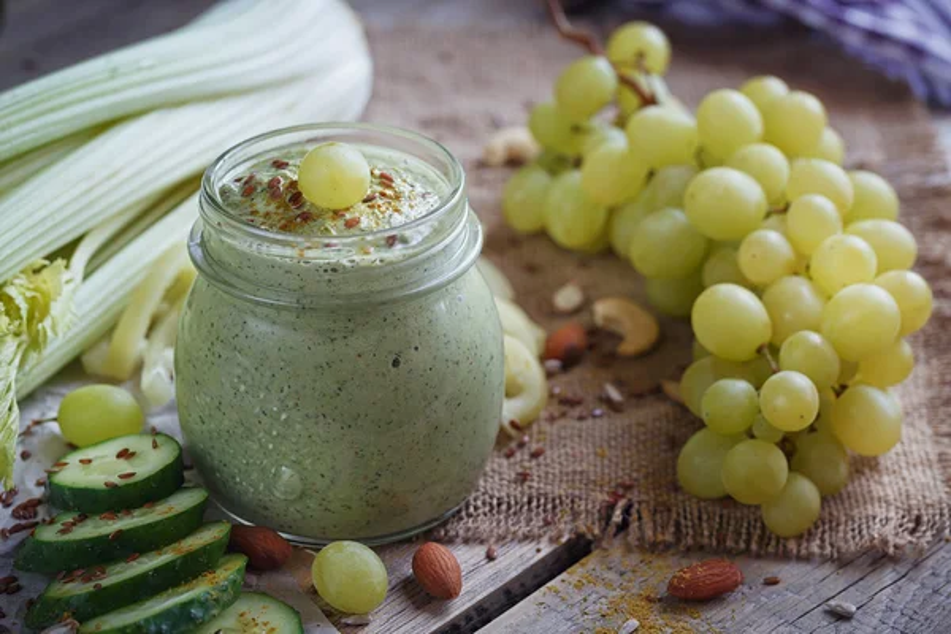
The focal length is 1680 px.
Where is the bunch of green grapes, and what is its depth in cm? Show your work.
Pixel: (737, 265)
Endpoints: (604, 56), (866, 455)
Apparent size = sqrt((866 - 604)^2 + (455 - 56)^2) = 477 px
Real size: about 13.9 cm
Distance from the camera = focal length * real size / apparent size = 1680 * 13.9 / 477 = 49.0 cm
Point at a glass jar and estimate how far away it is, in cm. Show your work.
Pixel: (339, 359)
Endpoints: (333, 127), (346, 536)
Apparent size = sqrt((346 - 333)^2 + (536 - 127)^2) = 409 px
Real size: about 10.3 cm
Distance from the camera = focal length * real size / apparent size = 1680 * 10.3 / 409 = 42.3 cm
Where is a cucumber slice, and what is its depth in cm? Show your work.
Pixel: (132, 579)
Endpoints: (27, 620), (230, 533)
Apparent size = sqrt((230 - 27)^2 + (620 - 533)^2) = 221 px
Real size: about 5.4 cm
Distance from the camera = focal length * real size / apparent size = 1680 * 5.4 / 221 = 41.0 cm
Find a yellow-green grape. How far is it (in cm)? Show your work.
Pixel: (99, 414)
Endpoints: (57, 419), (141, 411)
Apparent size = sqrt((141 - 57)^2 + (419 - 411)^2) = 84 px
Real size: about 2.4 cm
Distance from the camera = focal length * real size / apparent size = 1680 * 2.4 / 84 = 48.0 cm
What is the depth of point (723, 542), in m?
0.45
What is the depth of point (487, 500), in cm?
46.7
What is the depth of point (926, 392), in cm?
50.7
